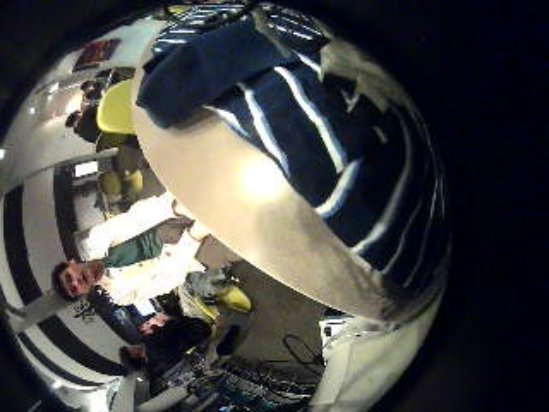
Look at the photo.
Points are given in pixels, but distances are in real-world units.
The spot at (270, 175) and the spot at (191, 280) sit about 1233 millimeters from each other.
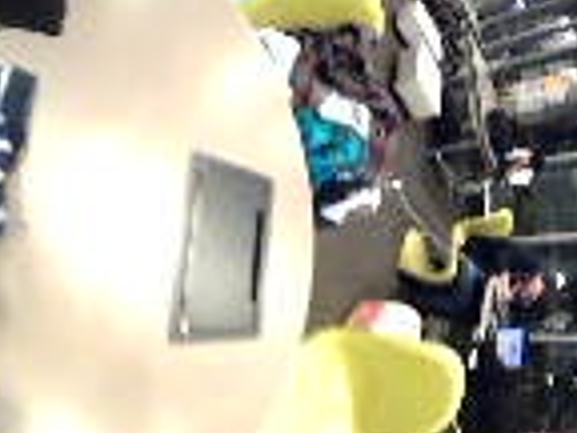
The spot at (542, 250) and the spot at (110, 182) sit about 5796 millimeters from each other.
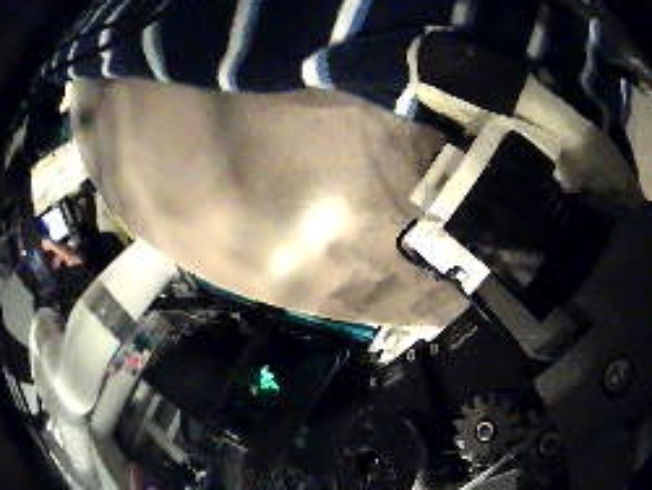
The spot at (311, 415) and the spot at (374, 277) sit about 264 millimeters from each other.
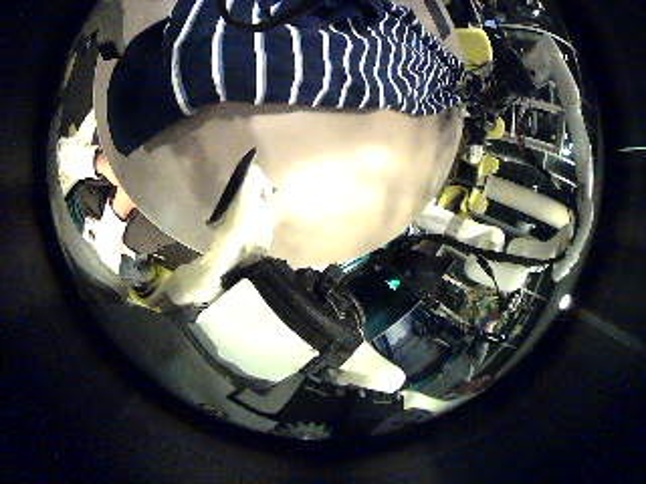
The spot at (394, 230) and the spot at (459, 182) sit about 3032 millimeters from each other.
